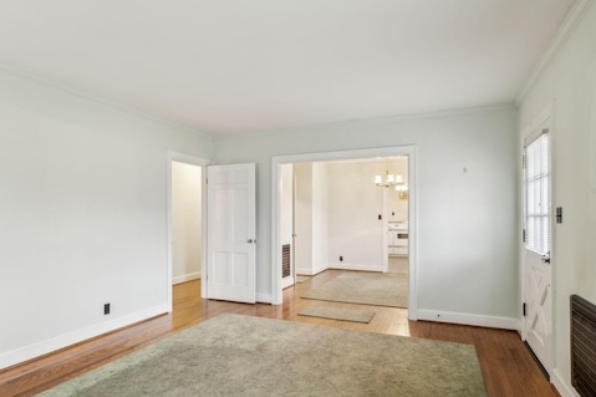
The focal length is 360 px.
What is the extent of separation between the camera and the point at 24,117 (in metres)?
3.18

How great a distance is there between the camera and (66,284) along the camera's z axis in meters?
3.44

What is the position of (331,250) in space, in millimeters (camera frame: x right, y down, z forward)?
(801, 1303, 8776)

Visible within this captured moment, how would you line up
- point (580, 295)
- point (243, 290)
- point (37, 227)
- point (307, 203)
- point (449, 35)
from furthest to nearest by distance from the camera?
point (307, 203) > point (243, 290) > point (37, 227) > point (449, 35) > point (580, 295)

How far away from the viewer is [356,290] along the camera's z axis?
623 cm

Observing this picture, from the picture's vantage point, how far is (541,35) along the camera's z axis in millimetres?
2778

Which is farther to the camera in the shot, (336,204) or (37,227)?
(336,204)

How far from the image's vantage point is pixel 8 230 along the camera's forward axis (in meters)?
2.98

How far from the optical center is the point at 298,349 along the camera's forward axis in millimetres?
3420

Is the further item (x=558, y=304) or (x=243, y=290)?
(x=243, y=290)

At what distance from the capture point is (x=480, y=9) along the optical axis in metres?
2.41

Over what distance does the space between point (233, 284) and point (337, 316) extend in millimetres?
1709

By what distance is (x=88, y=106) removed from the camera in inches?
149

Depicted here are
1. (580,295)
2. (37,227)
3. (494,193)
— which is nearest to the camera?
(580,295)

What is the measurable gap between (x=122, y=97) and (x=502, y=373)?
177 inches

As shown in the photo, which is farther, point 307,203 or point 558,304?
point 307,203

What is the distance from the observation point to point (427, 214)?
14.9 ft

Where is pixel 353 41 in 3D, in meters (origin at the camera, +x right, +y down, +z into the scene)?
(0.41, -1.15, 2.79)

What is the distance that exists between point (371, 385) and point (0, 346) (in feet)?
10.2

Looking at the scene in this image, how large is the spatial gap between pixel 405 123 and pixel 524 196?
1.61 meters

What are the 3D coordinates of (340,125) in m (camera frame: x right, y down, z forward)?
(0.56, -0.99, 5.04)

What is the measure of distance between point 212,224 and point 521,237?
4.08 metres

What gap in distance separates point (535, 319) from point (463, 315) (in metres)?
1.05
